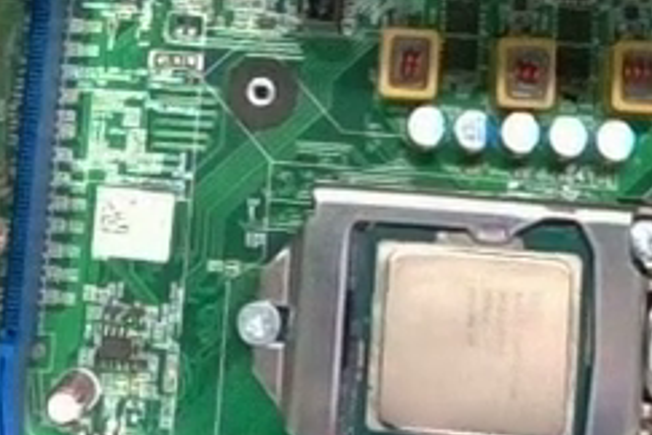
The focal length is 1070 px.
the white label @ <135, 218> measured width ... 13 millimeters
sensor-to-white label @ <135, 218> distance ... 178 millimeters
